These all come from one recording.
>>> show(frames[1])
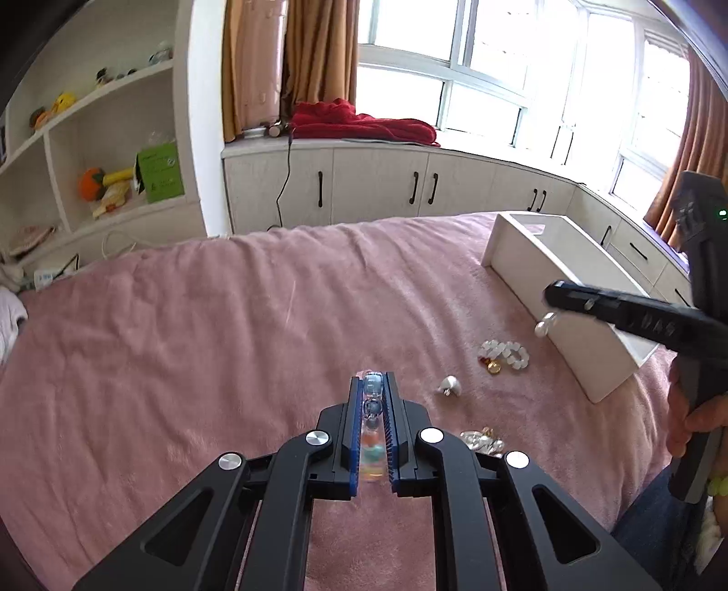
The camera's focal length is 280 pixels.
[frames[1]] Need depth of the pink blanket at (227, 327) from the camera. about 12.1 inches
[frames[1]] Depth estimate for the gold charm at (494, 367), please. about 11.7 inches
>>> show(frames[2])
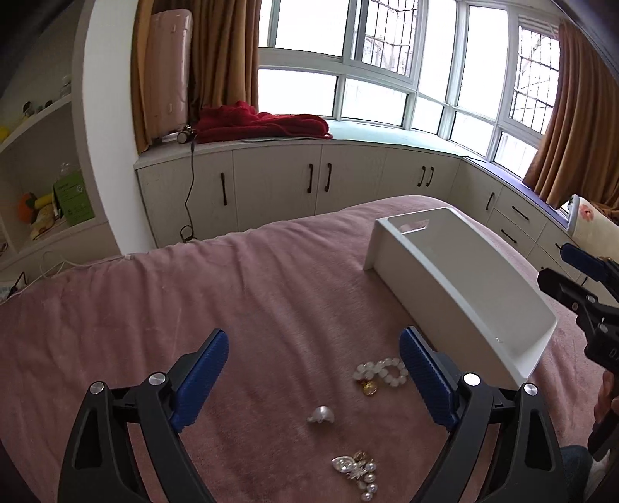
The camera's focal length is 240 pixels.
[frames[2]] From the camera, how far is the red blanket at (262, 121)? about 30.5 inches
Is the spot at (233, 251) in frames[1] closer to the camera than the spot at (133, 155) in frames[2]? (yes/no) yes
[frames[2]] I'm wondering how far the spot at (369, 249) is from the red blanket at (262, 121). about 28.8 inches
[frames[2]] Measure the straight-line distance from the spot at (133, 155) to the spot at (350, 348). about 33.9 inches
